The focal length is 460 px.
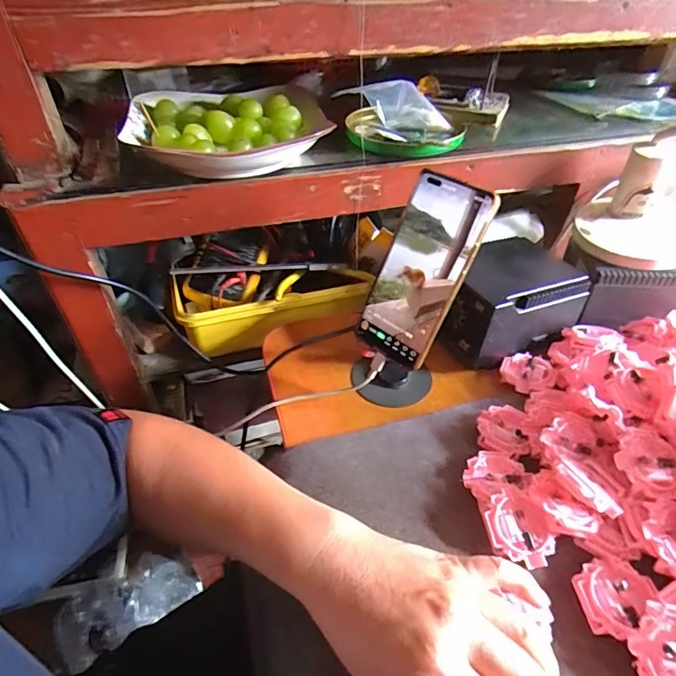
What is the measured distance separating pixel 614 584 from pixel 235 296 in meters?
0.49

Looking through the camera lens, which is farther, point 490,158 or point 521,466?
point 490,158

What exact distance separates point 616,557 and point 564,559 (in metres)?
0.04

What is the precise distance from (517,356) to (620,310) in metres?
0.14

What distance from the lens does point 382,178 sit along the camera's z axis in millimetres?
473

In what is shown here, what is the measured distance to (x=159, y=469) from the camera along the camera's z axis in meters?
0.33

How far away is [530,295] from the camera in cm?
45.4

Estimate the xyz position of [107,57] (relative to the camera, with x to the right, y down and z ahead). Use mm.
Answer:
(-180, -219, 358)

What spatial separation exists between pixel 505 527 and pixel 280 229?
18.18 inches

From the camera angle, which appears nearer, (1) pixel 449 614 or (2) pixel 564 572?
(1) pixel 449 614

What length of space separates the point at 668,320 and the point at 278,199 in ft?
1.37

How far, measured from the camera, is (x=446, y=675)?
0.23 meters

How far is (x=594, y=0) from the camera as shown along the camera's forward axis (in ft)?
1.46

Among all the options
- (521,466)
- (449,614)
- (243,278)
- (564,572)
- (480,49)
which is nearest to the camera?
(449,614)

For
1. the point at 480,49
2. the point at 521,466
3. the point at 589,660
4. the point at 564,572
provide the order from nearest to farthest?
1. the point at 589,660
2. the point at 564,572
3. the point at 521,466
4. the point at 480,49

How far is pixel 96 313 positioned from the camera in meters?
0.47

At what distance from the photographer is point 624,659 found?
0.29 m

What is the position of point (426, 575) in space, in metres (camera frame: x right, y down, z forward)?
(0.052, 0.139, 0.267)

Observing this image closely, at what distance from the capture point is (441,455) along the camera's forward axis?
1.328 ft

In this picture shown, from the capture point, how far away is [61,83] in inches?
19.88

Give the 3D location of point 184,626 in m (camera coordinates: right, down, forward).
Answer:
(-0.160, 0.299, 0.475)

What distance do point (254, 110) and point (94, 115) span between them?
0.21 metres

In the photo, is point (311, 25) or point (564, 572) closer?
point (564, 572)
